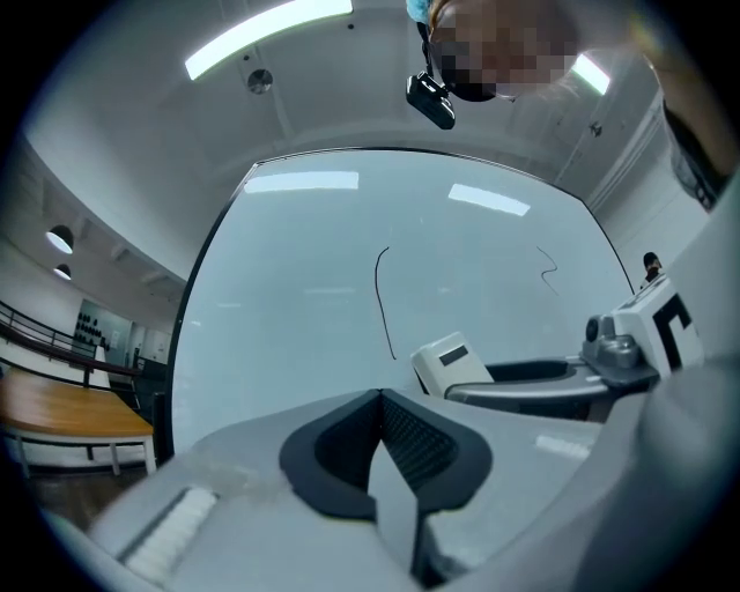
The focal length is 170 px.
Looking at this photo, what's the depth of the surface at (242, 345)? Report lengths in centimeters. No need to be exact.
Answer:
about 20cm
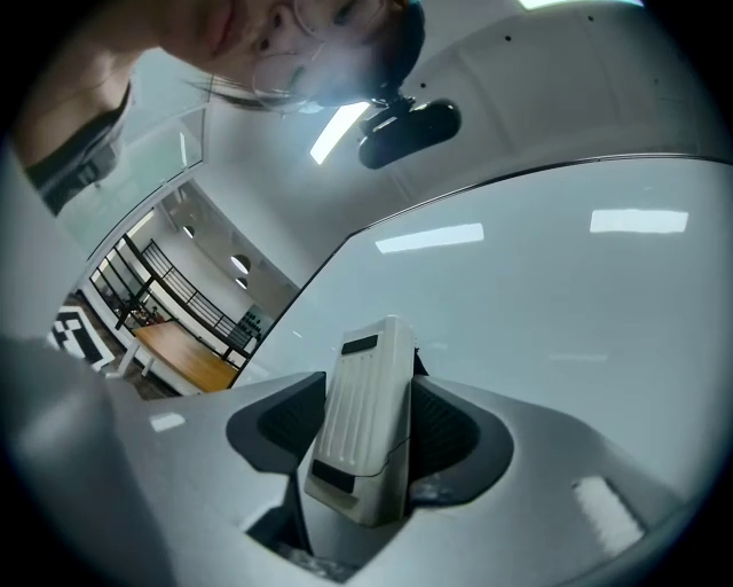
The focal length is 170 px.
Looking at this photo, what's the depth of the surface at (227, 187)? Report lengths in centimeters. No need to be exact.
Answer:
about 175cm
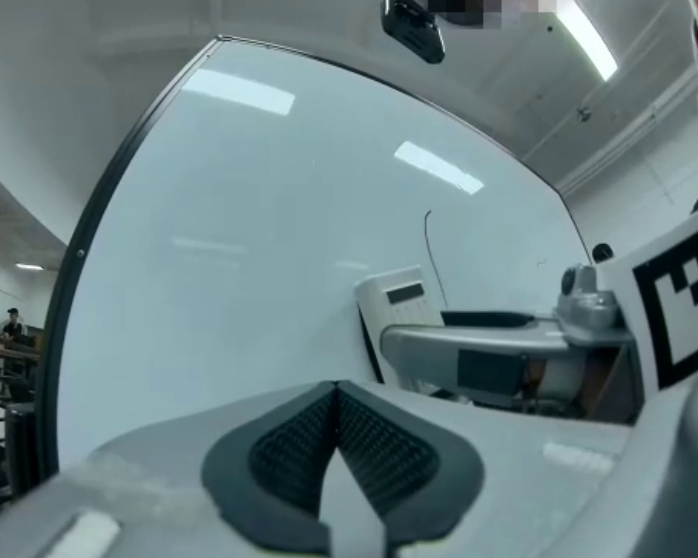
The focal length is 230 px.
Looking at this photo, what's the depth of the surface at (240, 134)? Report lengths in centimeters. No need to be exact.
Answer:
about 19cm
